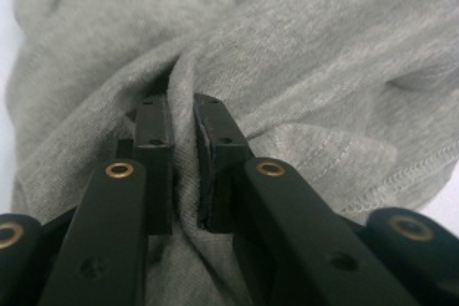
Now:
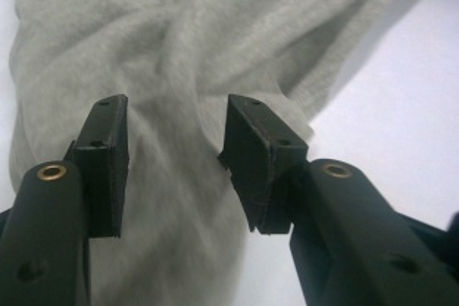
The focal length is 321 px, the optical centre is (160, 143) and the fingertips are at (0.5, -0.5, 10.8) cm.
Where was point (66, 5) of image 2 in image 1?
[87, 23]
